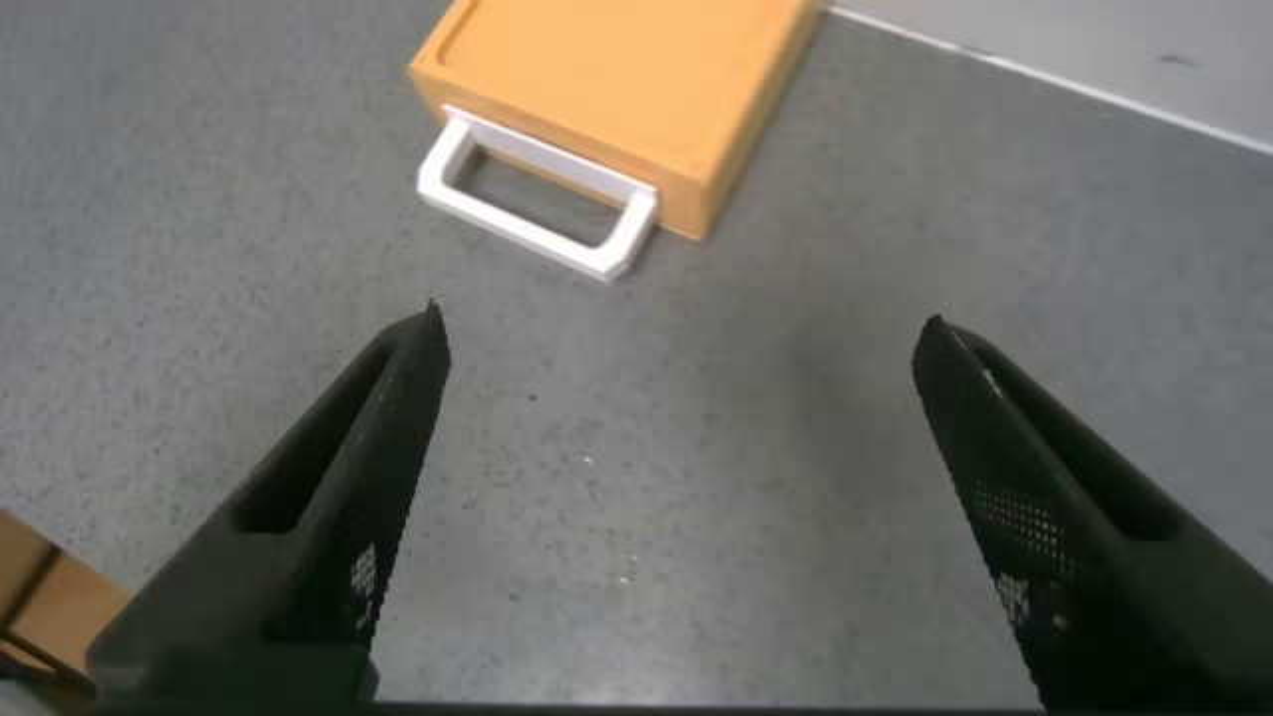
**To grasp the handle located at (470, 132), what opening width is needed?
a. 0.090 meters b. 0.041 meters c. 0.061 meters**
c. 0.061 meters

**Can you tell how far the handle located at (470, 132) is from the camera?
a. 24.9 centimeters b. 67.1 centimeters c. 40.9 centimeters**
c. 40.9 centimeters

